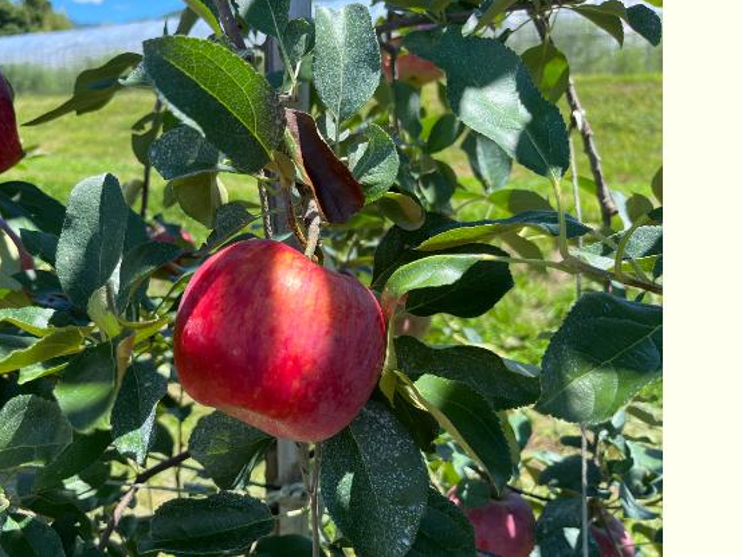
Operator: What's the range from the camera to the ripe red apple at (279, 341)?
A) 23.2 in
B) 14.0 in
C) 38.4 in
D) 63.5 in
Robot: A)
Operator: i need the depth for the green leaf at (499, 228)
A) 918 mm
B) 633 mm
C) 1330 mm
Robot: B)
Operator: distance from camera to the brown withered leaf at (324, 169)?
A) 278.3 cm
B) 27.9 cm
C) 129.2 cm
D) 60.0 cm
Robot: D)
